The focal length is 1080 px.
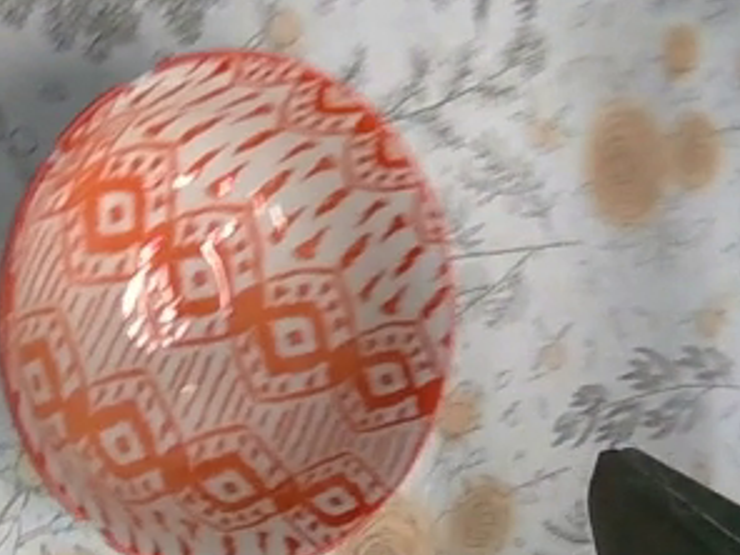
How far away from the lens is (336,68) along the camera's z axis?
323mm

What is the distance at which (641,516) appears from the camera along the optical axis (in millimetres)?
131

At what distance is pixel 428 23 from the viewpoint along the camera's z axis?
13.59 inches

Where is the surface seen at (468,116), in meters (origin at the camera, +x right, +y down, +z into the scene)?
(0.031, -0.052, 0.355)

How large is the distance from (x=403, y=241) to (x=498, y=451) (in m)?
0.117

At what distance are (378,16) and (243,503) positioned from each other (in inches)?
6.19

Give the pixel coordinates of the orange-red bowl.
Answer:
(226, 313)

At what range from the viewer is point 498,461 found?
14.29 inches

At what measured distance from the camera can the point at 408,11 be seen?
13.40 inches

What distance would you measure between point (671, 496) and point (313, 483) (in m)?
0.151

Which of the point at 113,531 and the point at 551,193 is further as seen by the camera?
the point at 551,193

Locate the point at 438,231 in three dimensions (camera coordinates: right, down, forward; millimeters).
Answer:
(17, -11, 272)

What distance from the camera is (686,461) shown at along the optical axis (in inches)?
16.76

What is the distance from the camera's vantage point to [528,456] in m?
0.372

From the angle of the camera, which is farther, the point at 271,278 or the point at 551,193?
the point at 551,193

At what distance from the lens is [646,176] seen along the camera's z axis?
1.350 feet

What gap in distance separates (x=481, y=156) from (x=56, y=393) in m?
0.181
